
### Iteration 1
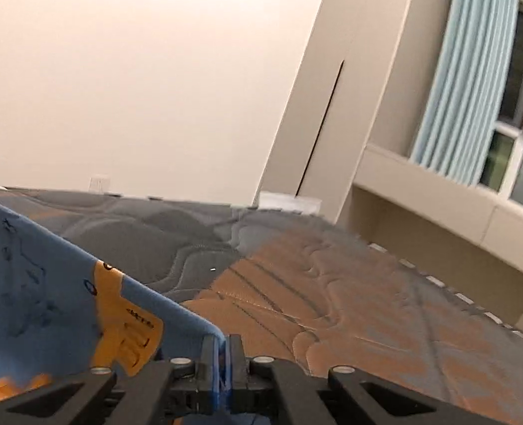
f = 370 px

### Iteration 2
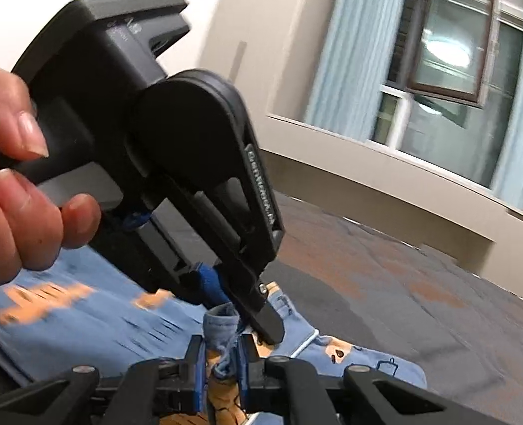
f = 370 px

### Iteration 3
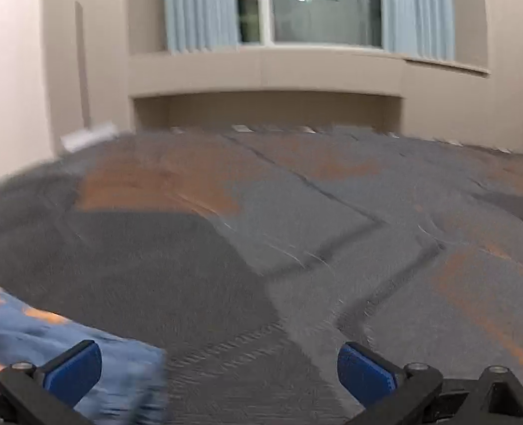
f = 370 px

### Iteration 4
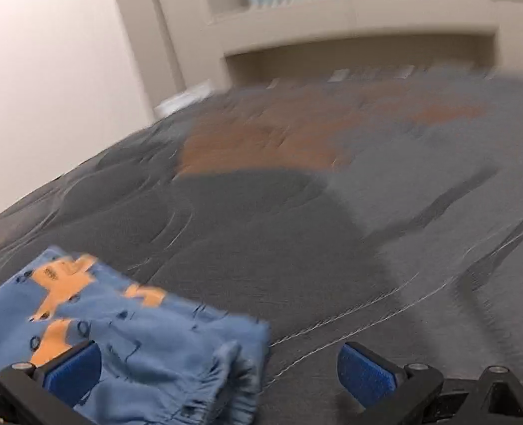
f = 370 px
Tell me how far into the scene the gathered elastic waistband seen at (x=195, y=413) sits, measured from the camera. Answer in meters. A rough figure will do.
0.1 m
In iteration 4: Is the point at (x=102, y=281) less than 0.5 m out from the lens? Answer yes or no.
yes
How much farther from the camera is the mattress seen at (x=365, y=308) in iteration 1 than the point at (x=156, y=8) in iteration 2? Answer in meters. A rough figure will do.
0.5 m
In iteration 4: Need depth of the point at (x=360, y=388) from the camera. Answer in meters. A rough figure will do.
0.1 m
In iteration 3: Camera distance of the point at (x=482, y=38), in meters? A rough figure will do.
1.5 m
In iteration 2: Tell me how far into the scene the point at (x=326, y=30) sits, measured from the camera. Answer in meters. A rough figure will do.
2.3 m
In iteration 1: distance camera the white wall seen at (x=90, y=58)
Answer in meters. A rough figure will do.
1.3 m
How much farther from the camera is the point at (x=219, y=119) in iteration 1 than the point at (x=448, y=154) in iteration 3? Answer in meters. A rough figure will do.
0.9 m
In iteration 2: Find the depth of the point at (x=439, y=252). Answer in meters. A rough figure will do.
2.1 m
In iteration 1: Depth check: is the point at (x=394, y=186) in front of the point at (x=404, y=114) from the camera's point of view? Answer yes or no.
yes
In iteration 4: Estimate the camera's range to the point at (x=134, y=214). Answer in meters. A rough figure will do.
0.4 m
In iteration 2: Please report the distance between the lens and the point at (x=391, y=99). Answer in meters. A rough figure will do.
2.4 m
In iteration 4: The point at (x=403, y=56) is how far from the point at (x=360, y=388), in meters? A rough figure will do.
2.1 m
